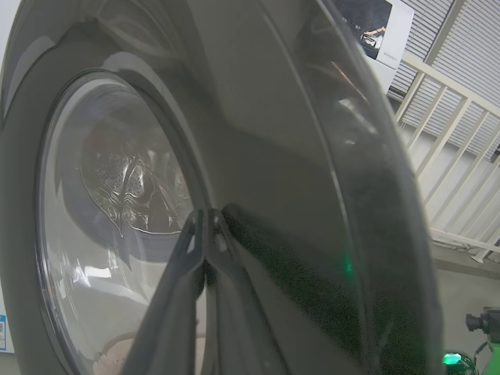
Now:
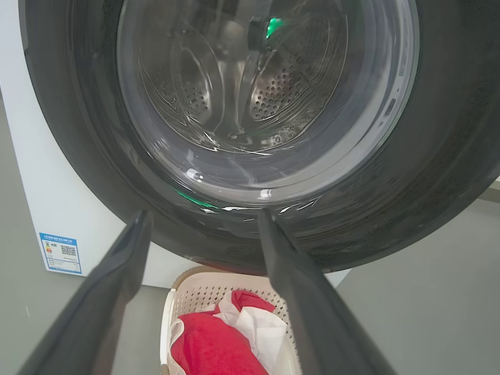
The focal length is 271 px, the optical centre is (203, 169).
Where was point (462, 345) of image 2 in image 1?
out of view
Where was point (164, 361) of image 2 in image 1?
out of view
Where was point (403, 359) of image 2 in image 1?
out of view
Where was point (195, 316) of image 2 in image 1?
out of view
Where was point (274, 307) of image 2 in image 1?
hidden
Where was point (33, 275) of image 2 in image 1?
out of view
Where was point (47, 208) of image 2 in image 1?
out of view
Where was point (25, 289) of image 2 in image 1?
out of view
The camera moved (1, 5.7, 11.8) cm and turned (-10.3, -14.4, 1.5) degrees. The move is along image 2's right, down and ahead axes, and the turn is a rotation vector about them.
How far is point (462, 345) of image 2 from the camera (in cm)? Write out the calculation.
Match in image 1: out of view, so can't triangulate
Depth ≈ 62.6 cm
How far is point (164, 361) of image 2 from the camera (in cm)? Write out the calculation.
Match in image 1: out of view, so can't triangulate
Depth ≈ 35.4 cm
